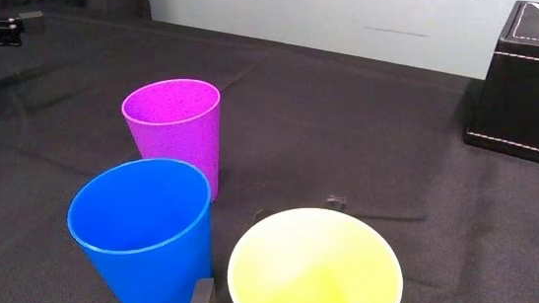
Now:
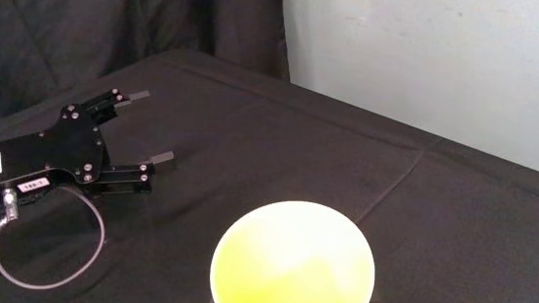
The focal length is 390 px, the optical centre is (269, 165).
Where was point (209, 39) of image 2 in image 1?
out of view
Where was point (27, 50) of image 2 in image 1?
out of view
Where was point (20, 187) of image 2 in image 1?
out of view
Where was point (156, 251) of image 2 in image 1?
[29, 126]
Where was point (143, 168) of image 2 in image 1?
[11, 20]
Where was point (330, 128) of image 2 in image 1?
[194, 44]
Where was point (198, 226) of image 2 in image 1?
[72, 108]
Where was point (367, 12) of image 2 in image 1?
out of view
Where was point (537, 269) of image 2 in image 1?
[350, 100]
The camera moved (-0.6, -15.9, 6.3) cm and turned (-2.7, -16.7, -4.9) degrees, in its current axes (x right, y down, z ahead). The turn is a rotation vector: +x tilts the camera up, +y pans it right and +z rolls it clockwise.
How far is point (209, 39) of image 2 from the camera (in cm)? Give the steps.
Same point in image 1: out of view, so can't triangulate
Estimated depth ≈ 84.1 cm
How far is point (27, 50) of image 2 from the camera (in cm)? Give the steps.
Same point in image 1: out of view, so can't triangulate
Estimated depth ≈ 65.9 cm
